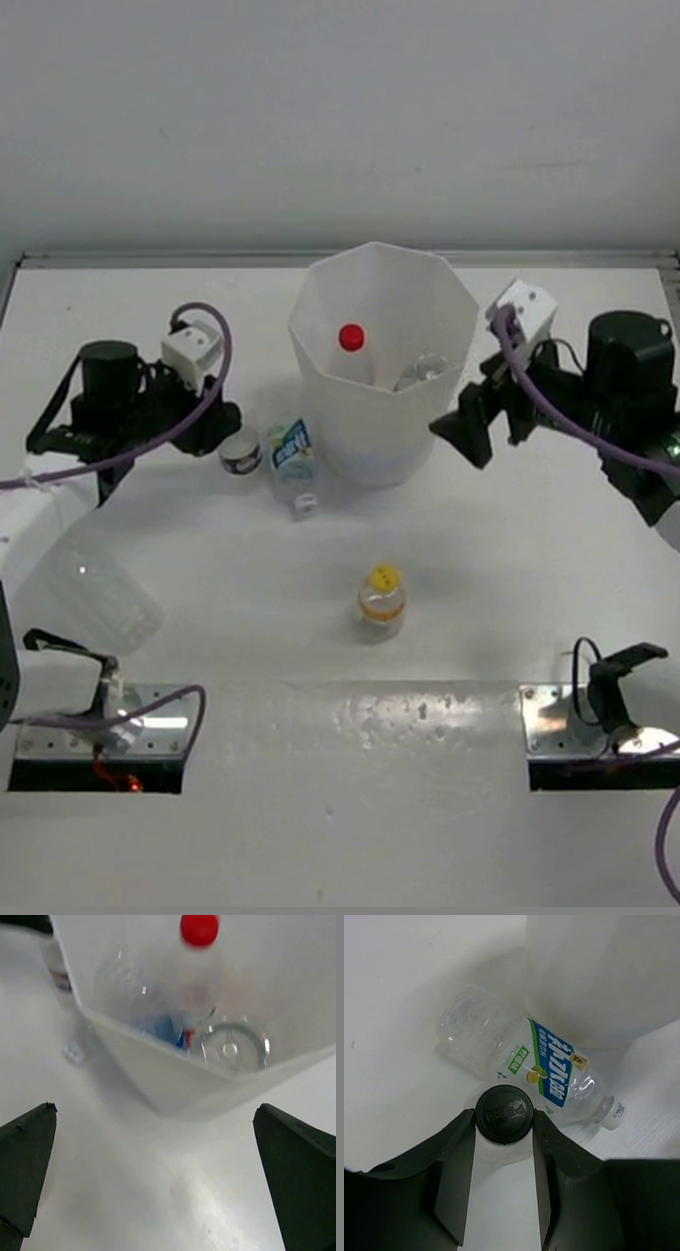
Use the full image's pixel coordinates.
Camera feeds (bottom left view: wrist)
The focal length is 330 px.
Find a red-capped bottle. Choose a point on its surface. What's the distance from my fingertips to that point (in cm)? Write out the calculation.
Where the fingertips would meet: at (154, 1111), depth ~ 14.9 cm
Red-capped bottle: at (199, 926), depth ~ 26.2 cm
Ahead = object depth - fingertip depth = 26.2 - 14.9 = 11.3 cm
Right of the fingertips ~ 3.4 cm
Down from the fingertips ~ -13.2 cm
Distance = sqrt(ahead**2 + right**2 + down**2) = sqrt(11.3**2 + 3.4**2 + (-13.2)**2) = 17.7 cm
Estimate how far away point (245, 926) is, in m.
0.31
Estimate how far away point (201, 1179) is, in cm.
40.7
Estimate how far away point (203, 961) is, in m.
0.29
